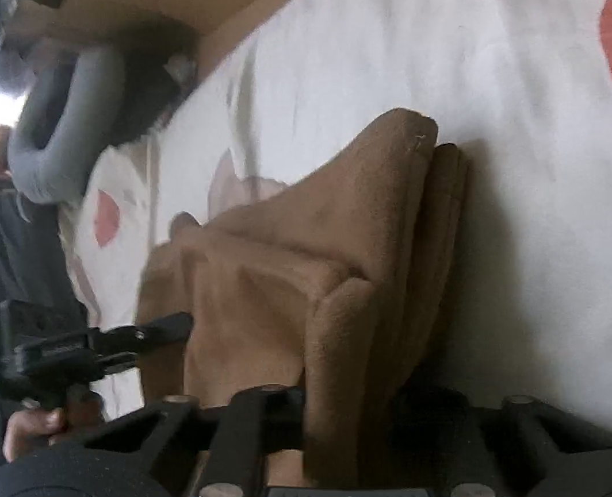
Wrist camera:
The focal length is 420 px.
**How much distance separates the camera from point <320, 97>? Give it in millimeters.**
211mm

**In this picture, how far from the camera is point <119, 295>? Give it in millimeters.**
479mm

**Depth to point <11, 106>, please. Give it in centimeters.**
63.0cm

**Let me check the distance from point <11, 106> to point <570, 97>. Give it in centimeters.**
85.5cm

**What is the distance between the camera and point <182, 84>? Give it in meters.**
0.503m

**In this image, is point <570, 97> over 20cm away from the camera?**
No

